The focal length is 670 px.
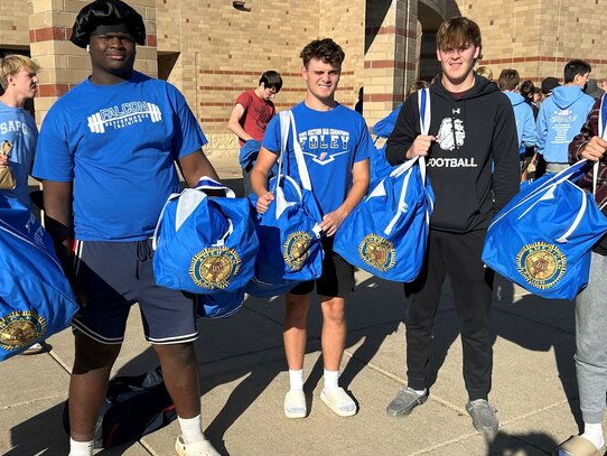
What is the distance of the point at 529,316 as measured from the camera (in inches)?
230

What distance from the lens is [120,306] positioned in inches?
116

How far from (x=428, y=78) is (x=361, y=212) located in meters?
20.6

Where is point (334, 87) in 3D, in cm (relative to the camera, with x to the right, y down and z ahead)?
(17, -77, 375)

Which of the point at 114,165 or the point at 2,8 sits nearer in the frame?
the point at 114,165

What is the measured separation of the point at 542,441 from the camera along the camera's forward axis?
358 cm

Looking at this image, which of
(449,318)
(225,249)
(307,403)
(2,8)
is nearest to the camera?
(225,249)

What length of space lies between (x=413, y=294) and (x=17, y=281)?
86.3 inches

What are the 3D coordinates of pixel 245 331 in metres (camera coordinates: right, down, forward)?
(-0.47, 0.83, 5.36)

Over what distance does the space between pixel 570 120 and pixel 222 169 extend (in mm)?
12745

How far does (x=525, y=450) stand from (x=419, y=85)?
13.2 feet

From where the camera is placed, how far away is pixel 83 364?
2991mm

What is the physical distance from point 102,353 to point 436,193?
6.27 feet

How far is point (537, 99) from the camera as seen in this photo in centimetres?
1140

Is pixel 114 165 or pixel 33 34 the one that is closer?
pixel 114 165

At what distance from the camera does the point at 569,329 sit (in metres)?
5.45

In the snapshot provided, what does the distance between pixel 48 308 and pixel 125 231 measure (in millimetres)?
539

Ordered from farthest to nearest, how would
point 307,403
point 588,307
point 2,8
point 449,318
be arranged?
point 2,8
point 449,318
point 307,403
point 588,307

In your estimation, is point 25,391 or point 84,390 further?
point 25,391

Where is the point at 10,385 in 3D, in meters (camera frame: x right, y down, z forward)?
(-1.85, 1.00, 4.14)

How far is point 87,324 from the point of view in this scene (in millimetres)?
2904

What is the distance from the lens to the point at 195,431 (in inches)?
126

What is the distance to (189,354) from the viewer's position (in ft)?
10.1
